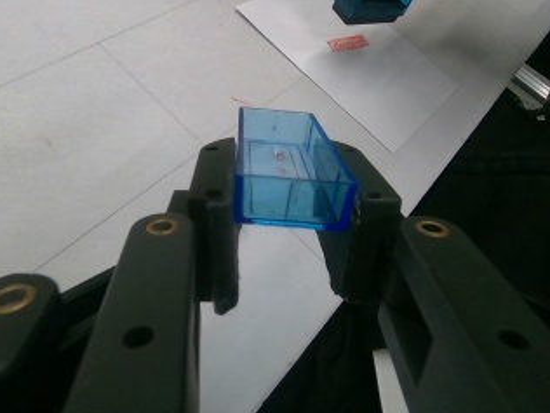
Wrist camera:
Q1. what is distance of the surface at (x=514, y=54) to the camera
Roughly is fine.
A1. 35cm

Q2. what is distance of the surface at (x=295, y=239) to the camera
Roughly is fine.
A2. 20cm

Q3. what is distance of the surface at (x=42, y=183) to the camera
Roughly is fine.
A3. 17cm

